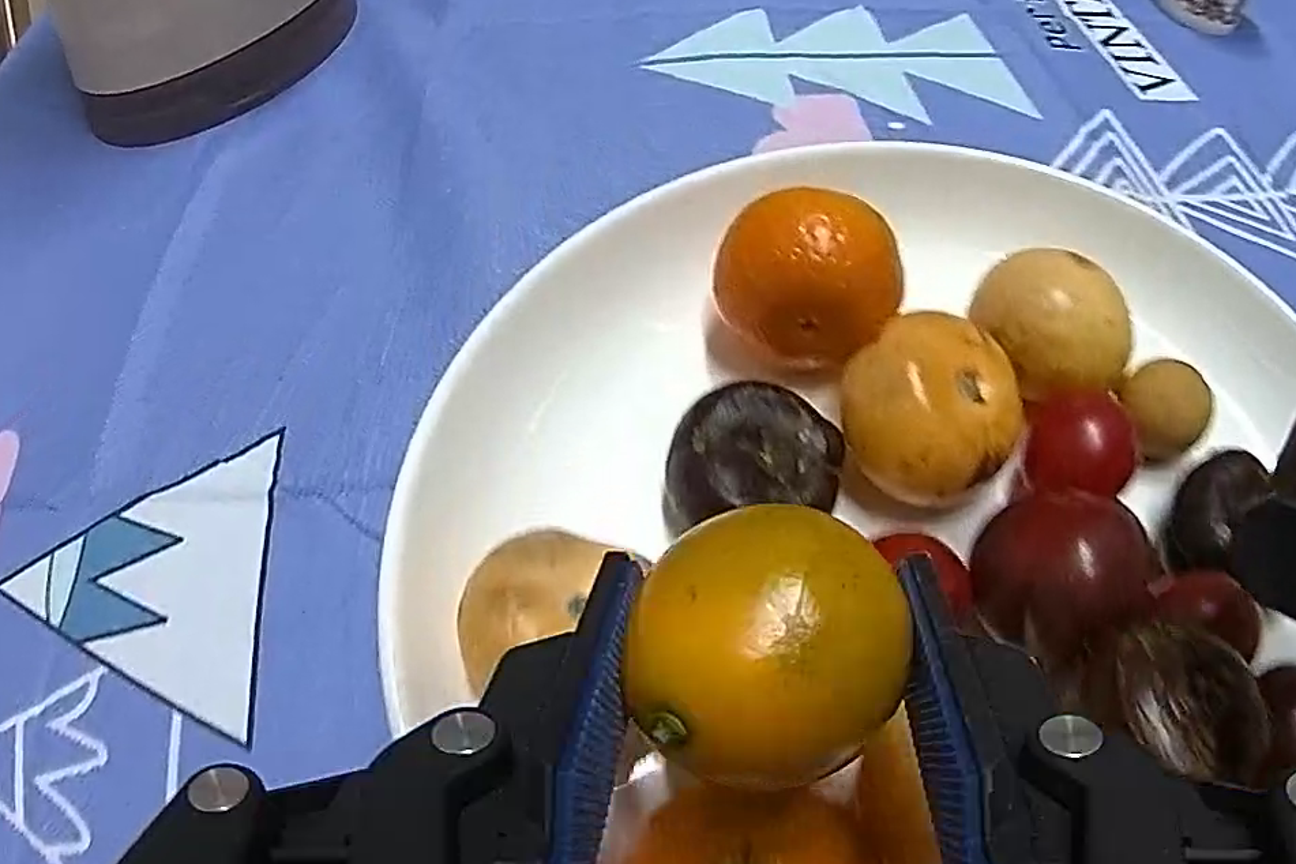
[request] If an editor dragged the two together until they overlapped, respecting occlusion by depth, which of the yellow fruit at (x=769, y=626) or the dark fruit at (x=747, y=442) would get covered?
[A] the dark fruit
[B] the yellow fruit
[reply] [A]
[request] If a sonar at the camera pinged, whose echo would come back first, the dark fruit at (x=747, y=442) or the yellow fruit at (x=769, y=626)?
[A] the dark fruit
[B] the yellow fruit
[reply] [B]
